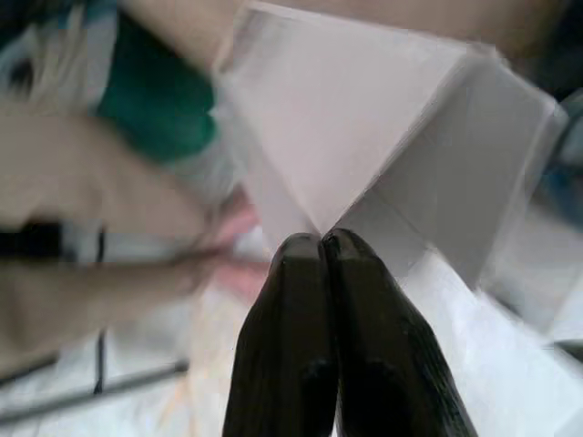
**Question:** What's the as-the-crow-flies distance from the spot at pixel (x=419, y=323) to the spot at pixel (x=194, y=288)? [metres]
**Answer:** 0.629 m

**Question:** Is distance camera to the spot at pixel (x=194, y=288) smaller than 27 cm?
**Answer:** nope

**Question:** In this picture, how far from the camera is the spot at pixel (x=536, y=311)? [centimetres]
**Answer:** 56.1 cm

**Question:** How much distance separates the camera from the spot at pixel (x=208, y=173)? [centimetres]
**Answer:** 87.0 cm

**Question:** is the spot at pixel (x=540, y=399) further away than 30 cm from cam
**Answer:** yep

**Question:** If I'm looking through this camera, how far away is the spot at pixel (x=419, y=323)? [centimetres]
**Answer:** 6.5 cm

